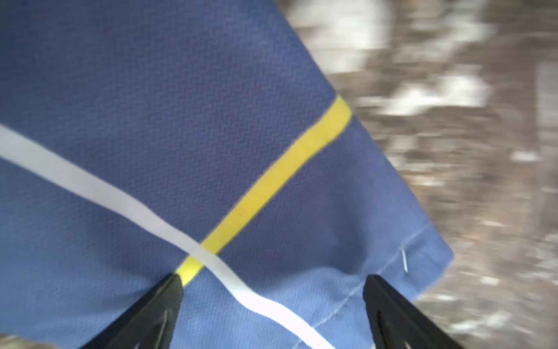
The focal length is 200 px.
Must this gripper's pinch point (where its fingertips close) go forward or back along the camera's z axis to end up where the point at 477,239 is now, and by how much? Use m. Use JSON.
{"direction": "forward", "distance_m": 0.020}

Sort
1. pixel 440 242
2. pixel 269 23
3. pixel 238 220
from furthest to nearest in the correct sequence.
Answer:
pixel 440 242, pixel 238 220, pixel 269 23

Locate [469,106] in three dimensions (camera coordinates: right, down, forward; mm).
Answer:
(86, -28, 86)

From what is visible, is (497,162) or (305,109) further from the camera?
(497,162)

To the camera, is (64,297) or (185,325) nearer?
(64,297)

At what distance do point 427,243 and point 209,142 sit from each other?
0.417ft

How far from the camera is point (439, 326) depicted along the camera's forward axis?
13.9 cm

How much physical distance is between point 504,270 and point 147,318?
0.21m

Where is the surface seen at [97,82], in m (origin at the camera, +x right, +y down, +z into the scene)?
(-0.057, -0.028, 0.063)

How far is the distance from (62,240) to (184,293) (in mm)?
53

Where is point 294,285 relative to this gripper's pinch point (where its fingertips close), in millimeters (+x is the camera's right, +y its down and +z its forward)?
(11, 5, 8)

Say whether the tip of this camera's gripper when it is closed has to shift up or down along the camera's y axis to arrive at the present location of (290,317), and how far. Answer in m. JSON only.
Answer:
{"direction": "down", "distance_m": 0.027}

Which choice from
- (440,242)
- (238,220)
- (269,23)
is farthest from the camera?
(440,242)

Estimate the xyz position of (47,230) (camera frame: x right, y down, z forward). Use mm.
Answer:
(-85, 20, 73)

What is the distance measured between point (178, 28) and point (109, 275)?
0.307ft

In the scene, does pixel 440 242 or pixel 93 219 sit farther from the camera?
pixel 440 242

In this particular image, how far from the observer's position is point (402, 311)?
0.07 m

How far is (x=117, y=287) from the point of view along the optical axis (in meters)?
0.08

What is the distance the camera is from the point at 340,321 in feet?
0.39

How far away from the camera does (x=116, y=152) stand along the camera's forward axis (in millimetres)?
70

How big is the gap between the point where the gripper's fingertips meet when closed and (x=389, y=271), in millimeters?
69

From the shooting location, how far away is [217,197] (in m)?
0.08

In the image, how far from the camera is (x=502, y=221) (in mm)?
113

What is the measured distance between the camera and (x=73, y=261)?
0.08 m

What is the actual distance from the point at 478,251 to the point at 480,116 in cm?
8.1

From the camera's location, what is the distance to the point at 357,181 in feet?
0.30

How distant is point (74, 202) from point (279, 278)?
0.09 metres
